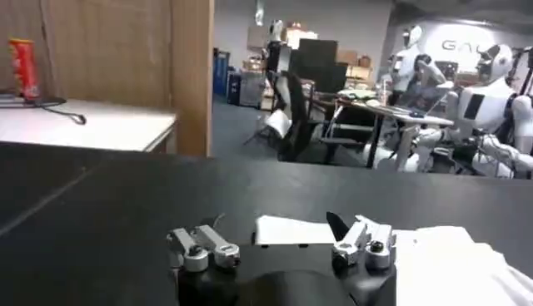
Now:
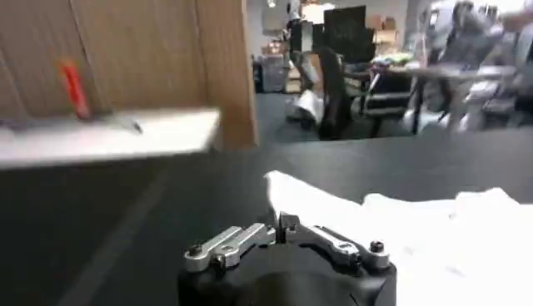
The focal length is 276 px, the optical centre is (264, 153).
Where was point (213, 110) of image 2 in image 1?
[172, 114]
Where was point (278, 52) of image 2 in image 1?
[258, 69]
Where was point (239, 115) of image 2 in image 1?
[195, 123]
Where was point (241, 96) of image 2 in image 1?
[201, 104]
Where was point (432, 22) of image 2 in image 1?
[397, 67]
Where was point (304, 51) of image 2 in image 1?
[279, 72]
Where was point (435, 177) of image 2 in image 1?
[339, 205]
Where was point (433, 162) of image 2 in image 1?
[344, 192]
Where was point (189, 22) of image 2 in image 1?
[161, 25]
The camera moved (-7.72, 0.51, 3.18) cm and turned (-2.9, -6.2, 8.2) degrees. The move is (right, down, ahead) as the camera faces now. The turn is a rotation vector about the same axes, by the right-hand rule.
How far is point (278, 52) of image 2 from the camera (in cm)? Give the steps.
Same point in image 1: (258, 69)
Lens distortion: small
With the camera's turn undone = (258, 69) rotated by (2.9, 6.2, -8.2) degrees = (275, 53)
Disparity in x = 275 - 278 = -3 px, too small to triangulate
Estimated depth ≈ 603.4 cm
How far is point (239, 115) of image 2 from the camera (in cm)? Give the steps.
Same point in image 1: (195, 123)
Lens distortion: small
With the camera's turn undone = (195, 123) rotated by (2.9, 6.2, -8.2) degrees = (221, 118)
Disparity in x = 221 - 239 = -18 px
Pixels from centre = 221 - 264 = -43 px
Depth = (focal length * move right - pixels from centre * move ahead) / disparity = (276 * (-7.72) - (-43) * 3.18) / (-18) = (-2130.72 - (-136.74)) / (-18) = -1993.98 / (-18) = 110.8 cm
